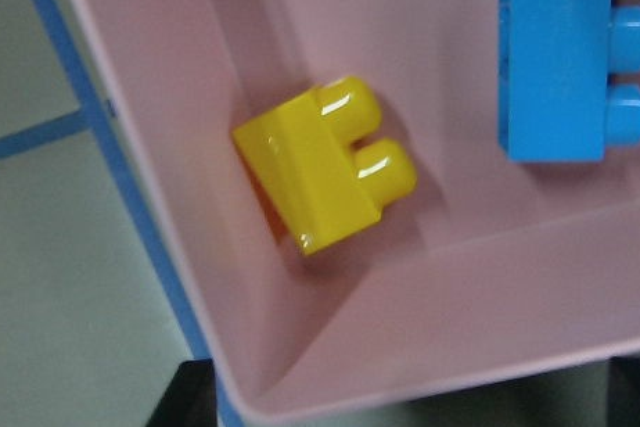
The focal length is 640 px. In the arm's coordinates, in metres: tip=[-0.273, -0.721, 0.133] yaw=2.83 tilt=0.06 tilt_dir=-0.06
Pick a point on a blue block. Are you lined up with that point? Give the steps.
Blue block: pixel (565, 39)
Going straight down, the gripper lands at: (413, 218)
Gap right in the image ~ 0.059 m
Gap up in the image ~ 0.080 m
Image right, in the arm's axes = (cos(yaw), sin(yaw)) = (cos(2.83), sin(2.83)) = (-0.952, 0.307)
Image up, in the arm's axes = (-sin(yaw), cos(yaw)) = (-0.307, -0.952)
Move = gap right * image right + gap up * image up = 0.059 * (-0.952, 0.307) + 0.080 * (-0.307, -0.952) = (-0.081, -0.058) m
Target = tip + move = (-0.273, -0.721) + (-0.081, -0.058) = (-0.354, -0.779) m
Distance to move = sqrt((-0.081)**2 + (-0.058)**2) = 0.100 m
Lined up (within 0.02 m)? 0.100 >= 0.02, so no
